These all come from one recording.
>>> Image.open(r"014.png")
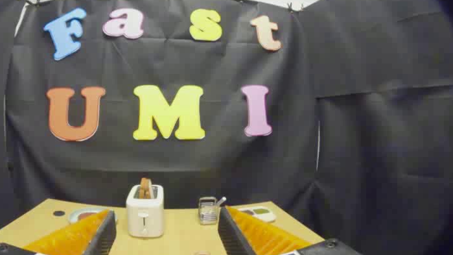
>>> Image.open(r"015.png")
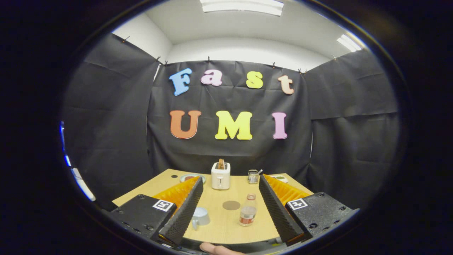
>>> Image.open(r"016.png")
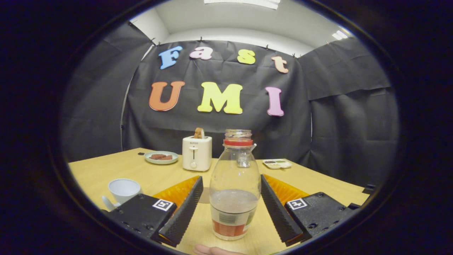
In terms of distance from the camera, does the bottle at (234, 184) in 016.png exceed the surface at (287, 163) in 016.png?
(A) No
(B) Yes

A

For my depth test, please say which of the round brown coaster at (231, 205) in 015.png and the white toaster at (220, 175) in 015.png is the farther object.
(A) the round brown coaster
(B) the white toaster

B

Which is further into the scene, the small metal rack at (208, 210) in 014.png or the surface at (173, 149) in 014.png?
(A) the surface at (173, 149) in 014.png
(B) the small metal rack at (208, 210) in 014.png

A

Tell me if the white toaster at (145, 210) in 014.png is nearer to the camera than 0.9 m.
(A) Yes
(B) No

A

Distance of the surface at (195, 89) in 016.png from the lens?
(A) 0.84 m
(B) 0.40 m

A

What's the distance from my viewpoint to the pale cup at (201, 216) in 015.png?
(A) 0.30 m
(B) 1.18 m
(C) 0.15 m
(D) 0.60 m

A

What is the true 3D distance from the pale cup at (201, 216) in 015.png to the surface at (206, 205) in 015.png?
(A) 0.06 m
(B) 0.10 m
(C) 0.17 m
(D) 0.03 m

C

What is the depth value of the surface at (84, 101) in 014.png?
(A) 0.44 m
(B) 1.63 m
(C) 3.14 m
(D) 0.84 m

D

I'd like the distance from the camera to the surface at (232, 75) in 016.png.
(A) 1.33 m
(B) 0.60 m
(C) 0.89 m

C

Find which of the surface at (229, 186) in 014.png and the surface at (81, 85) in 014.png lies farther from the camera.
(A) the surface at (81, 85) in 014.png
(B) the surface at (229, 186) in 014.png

B

